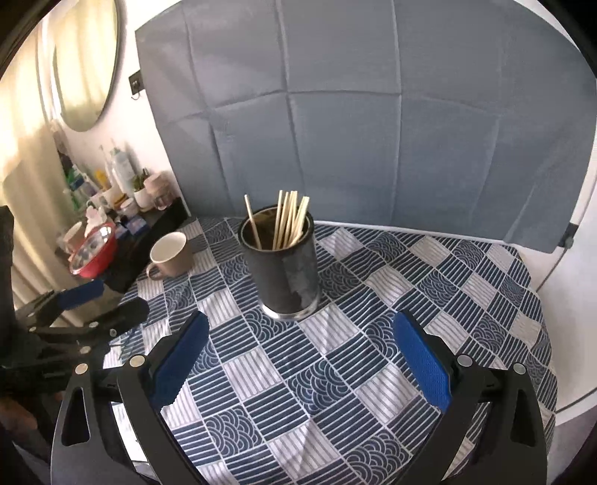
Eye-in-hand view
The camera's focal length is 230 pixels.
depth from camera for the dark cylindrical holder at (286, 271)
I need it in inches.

12.2 inches

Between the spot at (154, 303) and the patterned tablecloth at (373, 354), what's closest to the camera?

the patterned tablecloth at (373, 354)

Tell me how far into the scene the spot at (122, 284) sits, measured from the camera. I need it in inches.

18.0 inches

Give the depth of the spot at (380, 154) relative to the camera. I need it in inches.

16.0 inches

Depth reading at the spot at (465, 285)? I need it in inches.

15.1 inches

